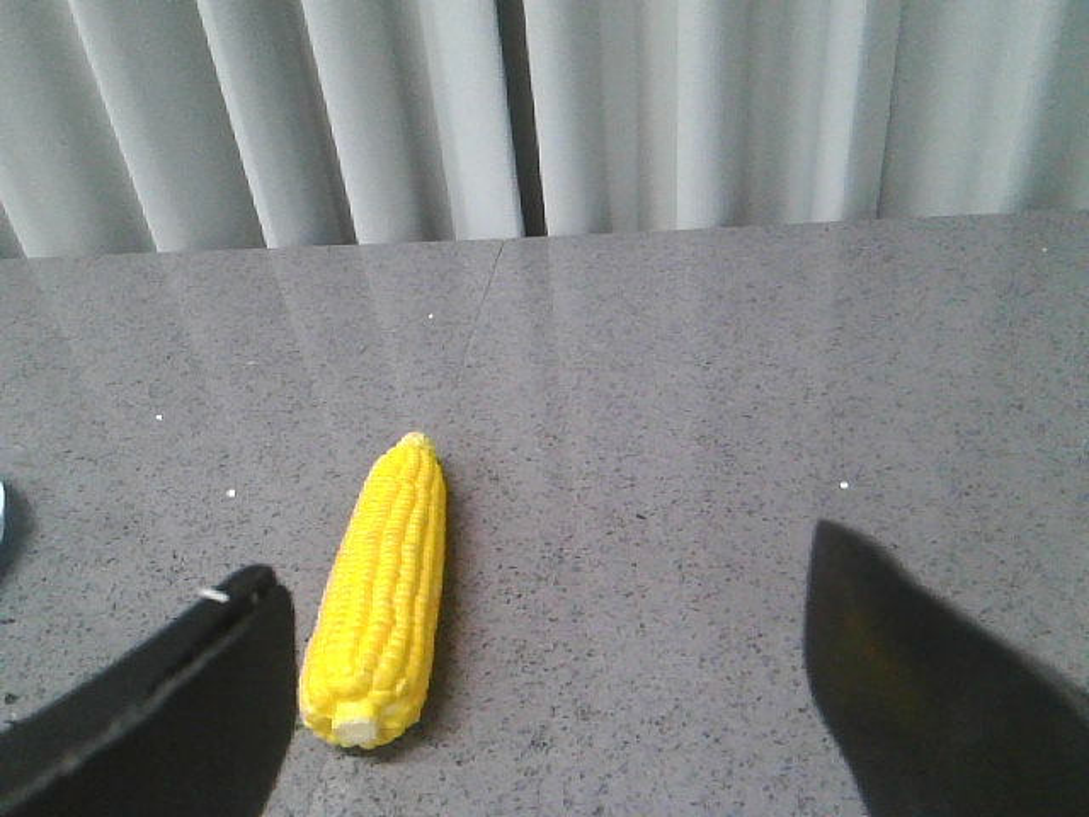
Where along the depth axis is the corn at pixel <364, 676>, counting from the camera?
0.310 metres.

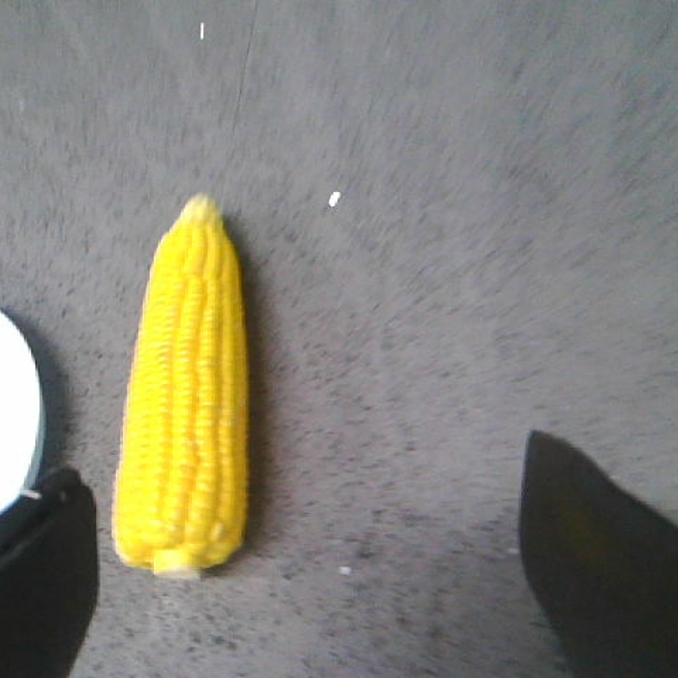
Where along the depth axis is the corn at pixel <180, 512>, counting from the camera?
0.244 metres.

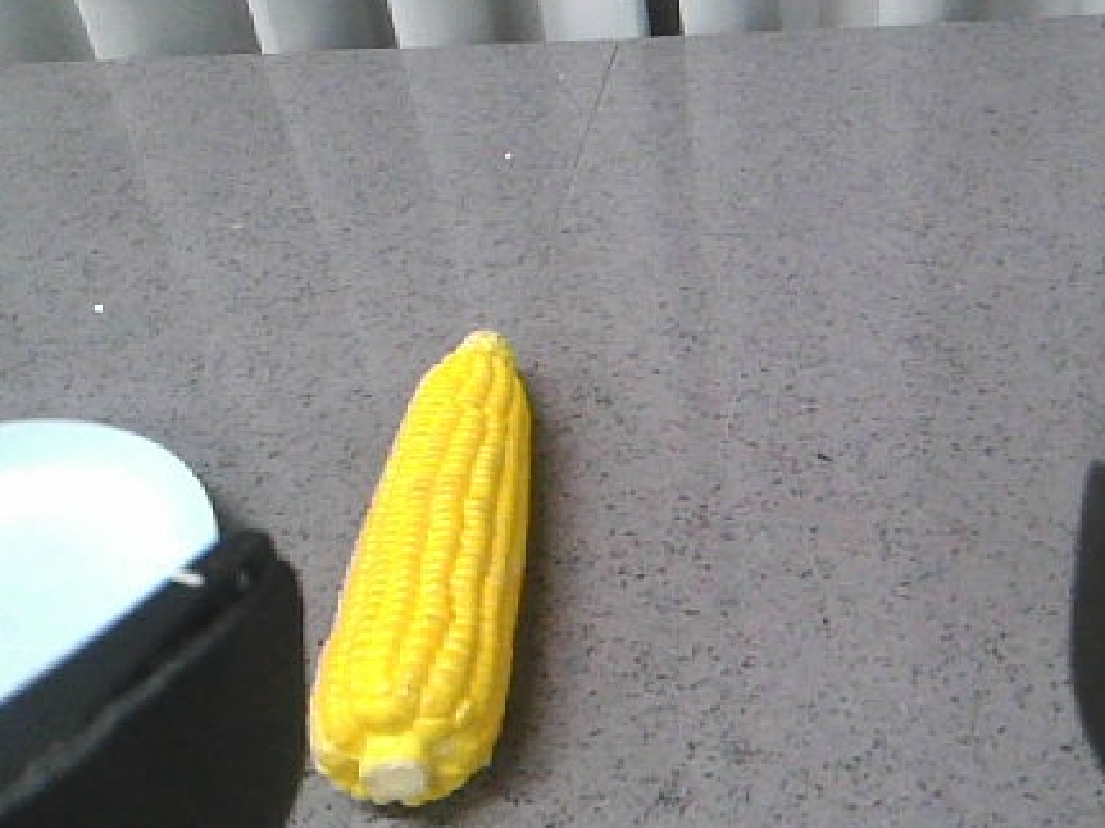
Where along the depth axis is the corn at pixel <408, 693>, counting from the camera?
0.312 metres.

